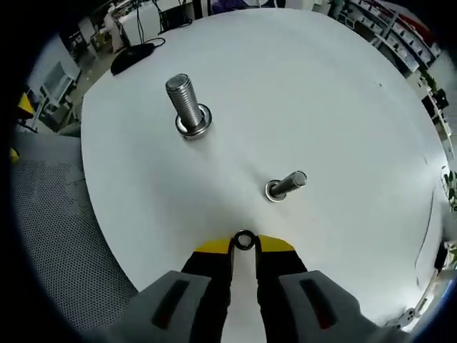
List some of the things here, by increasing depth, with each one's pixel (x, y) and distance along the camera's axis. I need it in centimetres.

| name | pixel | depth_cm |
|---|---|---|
| silver metal bolt | [275, 191] | 11.4 |
| silver metal bolt | [193, 118] | 12.4 |

